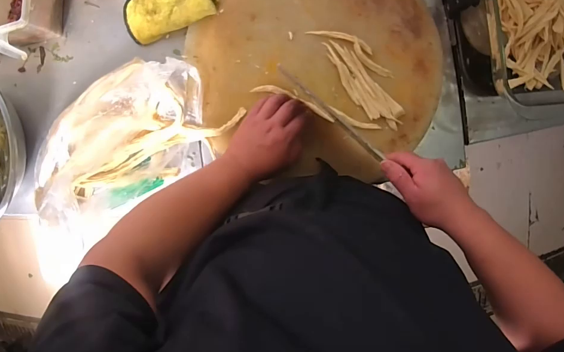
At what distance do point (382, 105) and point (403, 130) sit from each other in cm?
5.5

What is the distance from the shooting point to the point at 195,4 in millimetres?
518

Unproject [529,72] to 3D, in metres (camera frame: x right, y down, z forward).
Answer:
(0.394, -0.147, 0.470)

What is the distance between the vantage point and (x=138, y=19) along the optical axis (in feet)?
1.73

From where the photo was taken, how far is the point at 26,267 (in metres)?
1.32

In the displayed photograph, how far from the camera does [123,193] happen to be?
1.788 feet

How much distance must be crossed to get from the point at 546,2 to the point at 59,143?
2.643 ft

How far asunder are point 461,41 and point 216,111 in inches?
17.65

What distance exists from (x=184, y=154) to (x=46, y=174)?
0.845ft

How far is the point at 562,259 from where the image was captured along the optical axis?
1479mm

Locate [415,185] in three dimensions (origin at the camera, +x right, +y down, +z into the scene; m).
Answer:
(0.164, 0.016, 0.433)

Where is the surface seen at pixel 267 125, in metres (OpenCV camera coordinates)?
(-0.021, -0.071, 0.512)

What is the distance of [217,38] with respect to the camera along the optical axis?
552 millimetres

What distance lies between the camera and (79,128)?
1.678ft

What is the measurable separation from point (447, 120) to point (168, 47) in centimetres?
50.3

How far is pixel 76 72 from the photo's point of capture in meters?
0.57

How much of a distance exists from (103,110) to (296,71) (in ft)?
0.99

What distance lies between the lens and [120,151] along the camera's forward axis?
22.33 inches
